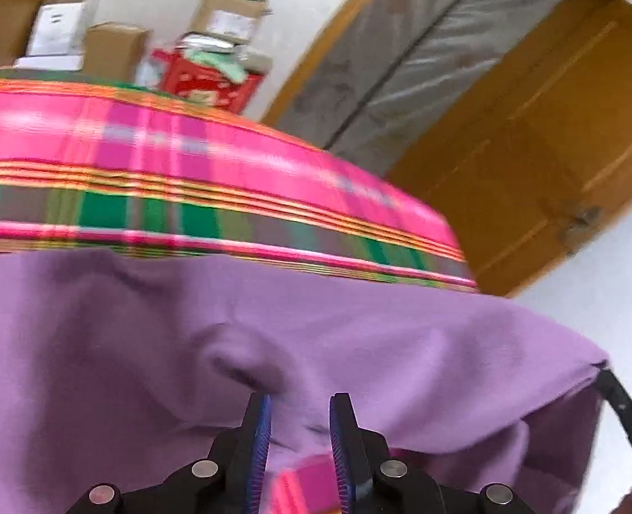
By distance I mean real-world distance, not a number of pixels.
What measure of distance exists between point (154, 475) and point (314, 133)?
1.76 meters

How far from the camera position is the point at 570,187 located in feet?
3.04

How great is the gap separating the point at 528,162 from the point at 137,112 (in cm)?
130.4

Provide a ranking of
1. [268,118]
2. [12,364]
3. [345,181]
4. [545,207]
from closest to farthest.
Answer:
[12,364], [345,181], [545,207], [268,118]

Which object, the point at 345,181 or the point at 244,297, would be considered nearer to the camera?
the point at 244,297

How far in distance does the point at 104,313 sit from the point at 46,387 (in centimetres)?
5.4

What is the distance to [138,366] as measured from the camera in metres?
0.16

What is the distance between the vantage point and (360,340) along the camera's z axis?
201 mm

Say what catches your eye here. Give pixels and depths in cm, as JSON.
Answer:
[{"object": "purple fleece garment", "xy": [82, 376], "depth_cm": 13.8}]

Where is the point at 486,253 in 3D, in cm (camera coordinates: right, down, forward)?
(63.4, -3.2, 117.8)

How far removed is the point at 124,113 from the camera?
297mm

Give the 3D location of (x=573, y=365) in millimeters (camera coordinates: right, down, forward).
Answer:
(194, 71, 194)

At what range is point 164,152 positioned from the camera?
0.965 ft

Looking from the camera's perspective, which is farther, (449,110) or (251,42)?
(449,110)

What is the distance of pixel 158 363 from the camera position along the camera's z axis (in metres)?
0.17

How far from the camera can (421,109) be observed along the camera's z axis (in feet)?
5.43

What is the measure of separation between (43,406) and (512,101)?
171.7 centimetres

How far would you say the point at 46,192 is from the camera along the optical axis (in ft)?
0.64
